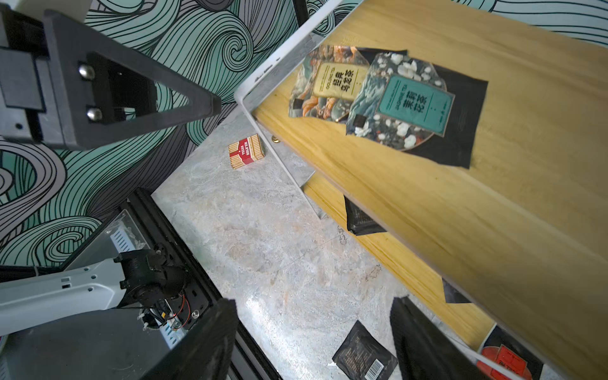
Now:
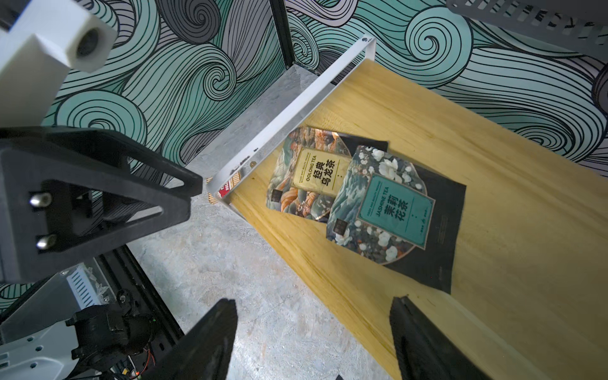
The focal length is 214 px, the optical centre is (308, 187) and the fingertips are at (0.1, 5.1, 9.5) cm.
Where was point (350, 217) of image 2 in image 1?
[369, 112]
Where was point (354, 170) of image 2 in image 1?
[373, 73]
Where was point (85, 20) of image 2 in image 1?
out of view
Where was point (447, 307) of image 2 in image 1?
[467, 185]
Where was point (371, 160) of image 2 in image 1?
[390, 64]
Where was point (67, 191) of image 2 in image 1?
[106, 71]
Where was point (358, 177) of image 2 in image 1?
[377, 79]
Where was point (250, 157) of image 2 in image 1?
[273, 66]
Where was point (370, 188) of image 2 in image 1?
[388, 86]
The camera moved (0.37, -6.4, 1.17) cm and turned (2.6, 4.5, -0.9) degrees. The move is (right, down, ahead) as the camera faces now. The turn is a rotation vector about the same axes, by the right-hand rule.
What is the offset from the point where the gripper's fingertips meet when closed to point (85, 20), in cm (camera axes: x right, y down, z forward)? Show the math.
Match in image 1: out of view, so can't triangulate
Depth ≈ 11.3 cm
Right of the camera ≈ -11.9 cm
Down from the camera ≈ -8.2 cm
Offset = (right, down, depth) - fingertips = (-11.9, -8.2, 11.3) - (0.1, 5.1, 9.5) = (-12.0, -13.3, 1.8) cm
Is that point where the fingertips would close? no
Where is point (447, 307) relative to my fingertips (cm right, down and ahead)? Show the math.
Match in image 1: (467, 185)
Lens distortion: small
With the camera's turn undone = (467, 185) rotated by (-2.6, -4.5, 0.9) degrees = (442, 197)
Disparity in y = 197 - 307 = -110 px
Pixels from centre = 197 - 187 = 10 px
Depth = (focal length × move down - pixels from centre × move ahead) / disparity = (214 × (-6.4) - 10 × 1.17) / (-110) = (-1369.6 - 11.7) / (-110) = -1381.3 / (-110) = 12.6 cm
Right of the camera ≈ 8.2 cm
Down from the camera ≈ 6.7 cm
Offset = (right, down, depth) - fingertips = (8.2, 6.7, 12.6) - (0.1, 5.1, 9.5) = (8.1, 1.6, 3.1) cm
Is that point where the fingertips would close? no
